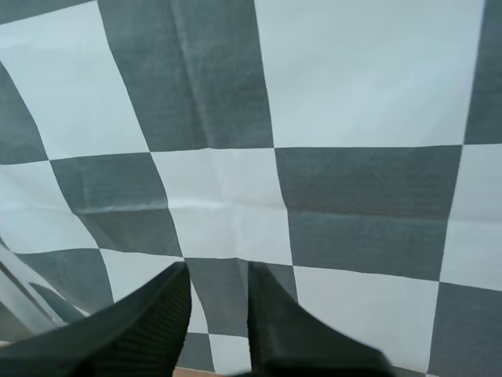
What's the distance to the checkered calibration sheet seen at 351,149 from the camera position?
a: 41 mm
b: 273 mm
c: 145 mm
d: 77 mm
b
